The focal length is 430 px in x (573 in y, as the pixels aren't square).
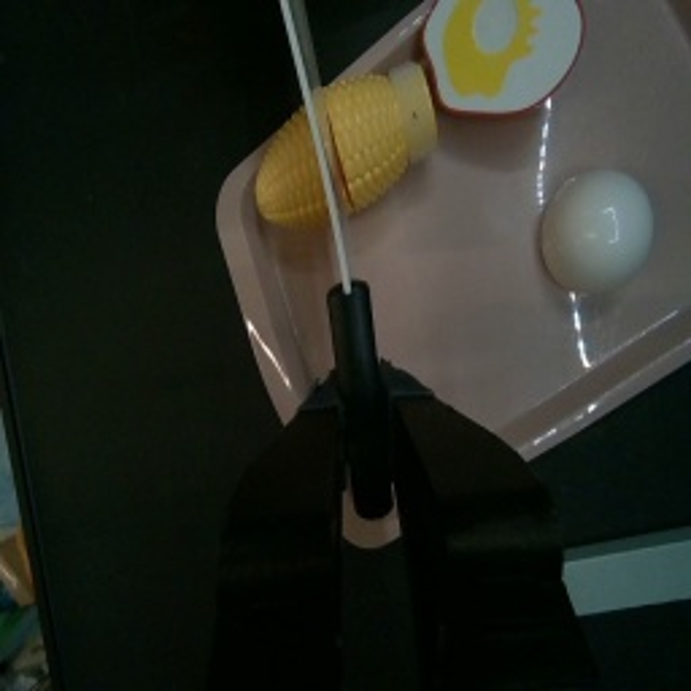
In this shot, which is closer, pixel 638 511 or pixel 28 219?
pixel 638 511

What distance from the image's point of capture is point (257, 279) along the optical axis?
0.218 meters

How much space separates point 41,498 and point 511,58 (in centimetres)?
31.8

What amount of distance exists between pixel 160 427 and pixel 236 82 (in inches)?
6.05

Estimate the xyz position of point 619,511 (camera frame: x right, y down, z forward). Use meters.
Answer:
(0.128, 0.058, 0.196)

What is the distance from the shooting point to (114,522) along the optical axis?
25.4cm

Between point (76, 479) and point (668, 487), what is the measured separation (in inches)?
12.65

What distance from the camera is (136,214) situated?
247mm

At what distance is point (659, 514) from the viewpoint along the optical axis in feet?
0.636

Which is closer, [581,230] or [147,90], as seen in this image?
[581,230]

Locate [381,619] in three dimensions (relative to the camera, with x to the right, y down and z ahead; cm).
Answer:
(2.0, 10.9, 22.4)

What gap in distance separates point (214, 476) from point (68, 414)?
0.329 feet

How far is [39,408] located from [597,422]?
31.7 centimetres

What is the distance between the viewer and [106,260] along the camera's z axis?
251 mm

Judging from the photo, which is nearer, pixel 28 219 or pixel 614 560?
pixel 614 560

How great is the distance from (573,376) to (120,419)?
24.9 centimetres

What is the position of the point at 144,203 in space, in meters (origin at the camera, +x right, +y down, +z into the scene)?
(-0.117, -0.063, 0.246)

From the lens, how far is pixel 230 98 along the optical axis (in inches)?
9.26

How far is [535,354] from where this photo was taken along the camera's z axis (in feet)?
0.665

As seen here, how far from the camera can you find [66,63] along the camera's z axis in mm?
255

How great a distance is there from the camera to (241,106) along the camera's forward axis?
23.4 centimetres
